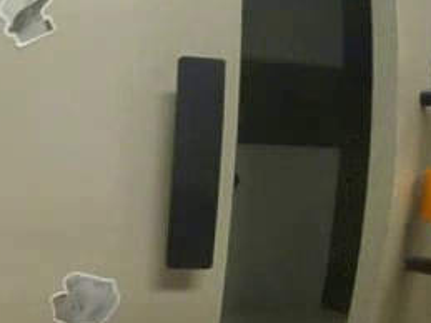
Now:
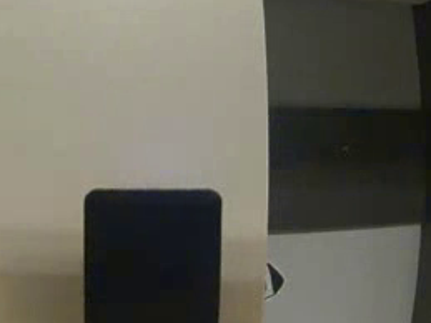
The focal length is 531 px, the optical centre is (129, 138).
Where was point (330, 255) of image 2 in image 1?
[282, 165]
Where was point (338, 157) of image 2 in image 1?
[293, 98]
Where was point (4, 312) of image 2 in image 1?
[130, 118]
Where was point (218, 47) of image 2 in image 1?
[225, 12]
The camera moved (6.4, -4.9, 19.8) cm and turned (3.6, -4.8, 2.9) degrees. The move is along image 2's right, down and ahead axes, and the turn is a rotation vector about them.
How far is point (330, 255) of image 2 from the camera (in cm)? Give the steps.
Match in image 1: (282, 165)
Lens distortion: too large to triangulate
Estimated depth: about 45.2 cm
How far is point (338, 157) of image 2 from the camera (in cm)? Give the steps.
Match in image 1: (293, 98)
Lens distortion: too large to triangulate
Estimated depth: about 45.2 cm
